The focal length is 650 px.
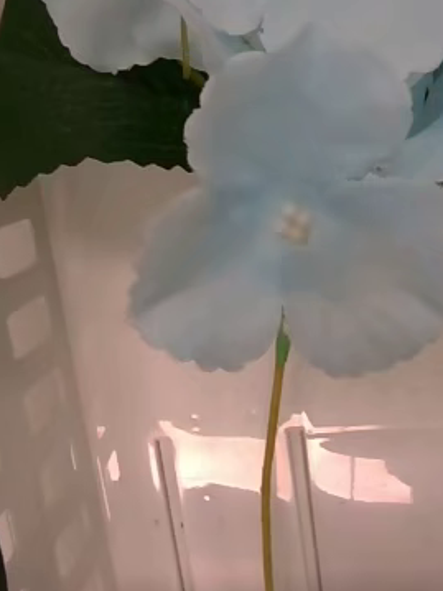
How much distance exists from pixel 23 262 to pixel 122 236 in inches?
1.30

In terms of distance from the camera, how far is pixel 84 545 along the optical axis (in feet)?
0.800

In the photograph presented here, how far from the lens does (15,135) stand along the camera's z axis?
18.8cm

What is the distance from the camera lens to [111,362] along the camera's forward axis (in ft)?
0.759

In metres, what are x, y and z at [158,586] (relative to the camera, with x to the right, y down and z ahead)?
(-0.024, 0.113, 0.263)

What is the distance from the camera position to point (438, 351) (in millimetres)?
217

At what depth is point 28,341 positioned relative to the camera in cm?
21.2

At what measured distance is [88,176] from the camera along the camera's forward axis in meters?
0.215

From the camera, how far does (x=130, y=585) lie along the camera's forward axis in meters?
0.265

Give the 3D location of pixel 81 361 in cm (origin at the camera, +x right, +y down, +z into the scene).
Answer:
(-4.9, 2.3, 23.3)

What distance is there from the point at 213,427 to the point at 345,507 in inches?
2.22

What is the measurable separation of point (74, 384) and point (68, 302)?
3.0 cm

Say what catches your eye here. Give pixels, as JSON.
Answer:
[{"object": "blue flower", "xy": [307, 20]}]

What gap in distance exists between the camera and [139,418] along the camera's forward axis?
23.8cm

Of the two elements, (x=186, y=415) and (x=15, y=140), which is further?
(x=186, y=415)

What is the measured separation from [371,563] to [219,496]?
61 millimetres
